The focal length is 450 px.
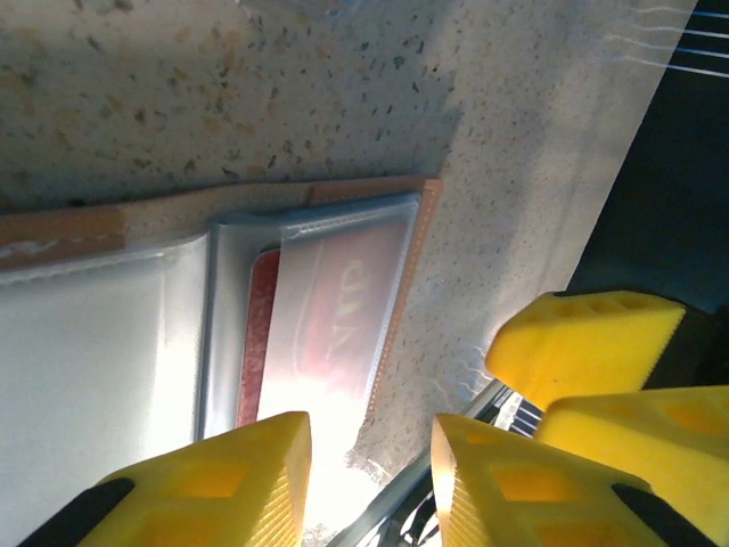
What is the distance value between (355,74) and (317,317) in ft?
0.19

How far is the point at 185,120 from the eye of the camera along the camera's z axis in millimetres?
75

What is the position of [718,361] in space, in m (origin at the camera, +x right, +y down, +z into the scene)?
(0.117, 0.029, 0.145)

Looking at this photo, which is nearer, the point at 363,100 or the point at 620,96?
the point at 363,100

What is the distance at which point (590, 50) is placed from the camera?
233mm

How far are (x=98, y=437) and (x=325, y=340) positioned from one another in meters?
0.06

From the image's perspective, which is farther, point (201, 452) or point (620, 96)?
point (620, 96)

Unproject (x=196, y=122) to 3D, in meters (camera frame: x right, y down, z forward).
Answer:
(-0.029, -0.026, 0.077)

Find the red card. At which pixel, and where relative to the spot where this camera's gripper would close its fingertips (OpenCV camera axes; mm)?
(330,308), offset (-10, -25, 18)

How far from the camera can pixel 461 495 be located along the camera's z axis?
0.216 ft

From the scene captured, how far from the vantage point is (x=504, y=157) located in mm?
199

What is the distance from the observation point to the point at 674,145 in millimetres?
522

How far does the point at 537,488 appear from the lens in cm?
7.1

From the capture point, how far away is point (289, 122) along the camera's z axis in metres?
0.09

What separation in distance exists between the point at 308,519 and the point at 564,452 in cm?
15.9

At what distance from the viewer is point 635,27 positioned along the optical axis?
28.7 cm

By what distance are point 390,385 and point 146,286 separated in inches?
5.97

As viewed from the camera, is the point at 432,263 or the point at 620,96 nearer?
the point at 432,263
